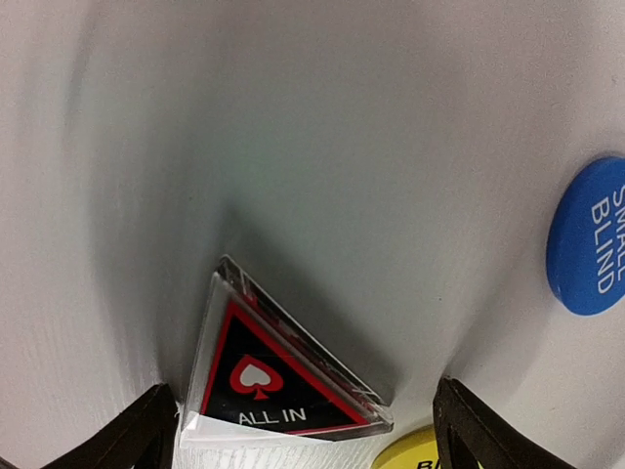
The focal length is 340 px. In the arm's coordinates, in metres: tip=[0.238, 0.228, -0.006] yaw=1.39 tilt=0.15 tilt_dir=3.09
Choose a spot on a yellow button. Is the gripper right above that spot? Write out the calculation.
Yellow button: pixel (410, 452)
Spot straight below the gripper: (303, 406)
Gap right in the image ≈ 0.038 m
Gap up in the image ≈ -0.026 m
Image right, in the arm's axes = (cos(yaw), sin(yaw)) = (cos(1.39), sin(1.39)) = (0.180, 0.984)
Image up, in the arm's axes = (-sin(yaw), cos(yaw)) = (-0.984, 0.180)
Move = gap right * image right + gap up * image up = 0.038 * (0.180, 0.984) + (-0.026) * (-0.984, 0.180) = (0.032, 0.033) m
Target = tip + move = (0.238, 0.228) + (0.032, 0.033) = (0.270, 0.261) m
Length of the move = sqrt(0.032^2 + 0.033^2) = 0.046 m
Lined up (within 0.02 m)? 0.046 >= 0.02, so no
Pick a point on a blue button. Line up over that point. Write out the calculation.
Blue button: pixel (591, 235)
Spot straight below the gripper: (303, 406)
Gap right in the image ≈ 0.083 m
Gap up in the image ≈ 0.055 m
Image right, in the arm's axes = (cos(yaw), sin(yaw)) = (cos(1.39), sin(1.39)) = (0.180, 0.984)
Image up, in the arm's axes = (-sin(yaw), cos(yaw)) = (-0.984, 0.180)
Move = gap right * image right + gap up * image up = 0.083 * (0.180, 0.984) + 0.055 * (-0.984, 0.180) = (-0.039, 0.092) m
Target = tip + move = (0.238, 0.228) + (-0.039, 0.092) = (0.199, 0.320) m
Length of the move = sqrt((-0.039)^2 + 0.092^2) = 0.100 m
Lined up to begin with (within 0.02 m)? 0.100 >= 0.02, so no
